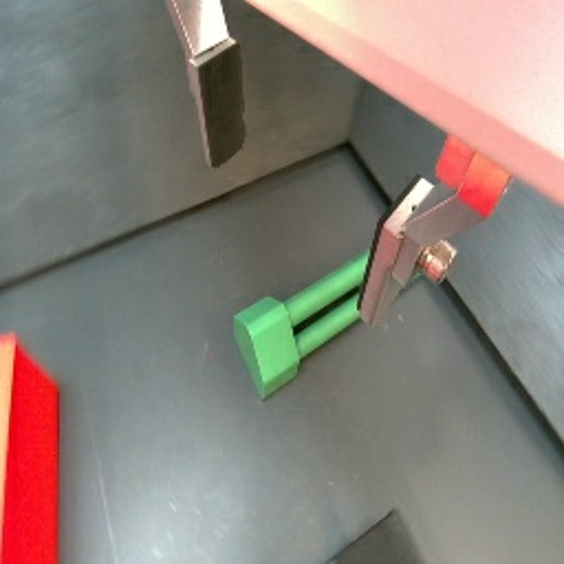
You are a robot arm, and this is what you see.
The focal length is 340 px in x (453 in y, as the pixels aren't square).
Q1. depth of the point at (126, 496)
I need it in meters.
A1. 0.189 meters

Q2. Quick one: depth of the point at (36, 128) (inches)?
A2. 8.9 inches

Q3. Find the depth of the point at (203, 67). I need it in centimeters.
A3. 12.0 centimeters

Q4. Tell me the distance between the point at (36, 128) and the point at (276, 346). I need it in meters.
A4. 0.192 meters

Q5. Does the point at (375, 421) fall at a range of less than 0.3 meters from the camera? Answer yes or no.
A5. Yes

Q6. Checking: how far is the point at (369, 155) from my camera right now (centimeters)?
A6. 30.0 centimeters

